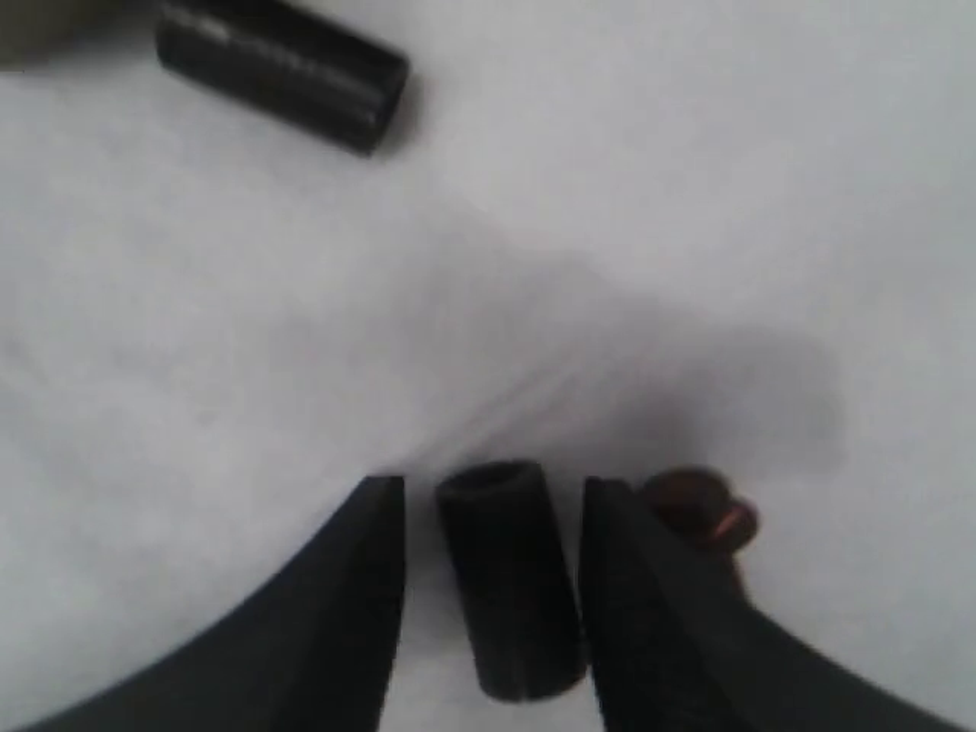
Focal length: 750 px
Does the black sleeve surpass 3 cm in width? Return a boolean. false
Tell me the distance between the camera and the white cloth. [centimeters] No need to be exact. 13 cm
